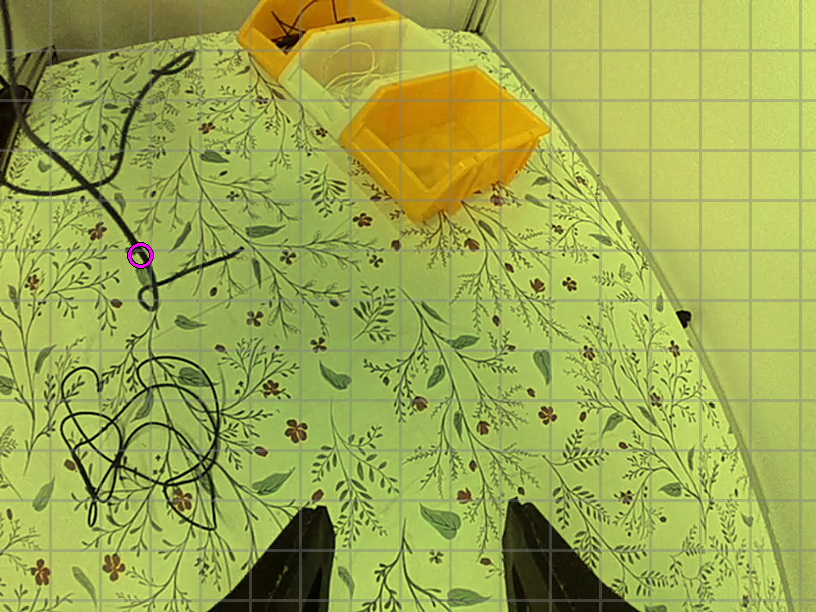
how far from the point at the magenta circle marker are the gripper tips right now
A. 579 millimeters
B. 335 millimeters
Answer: B
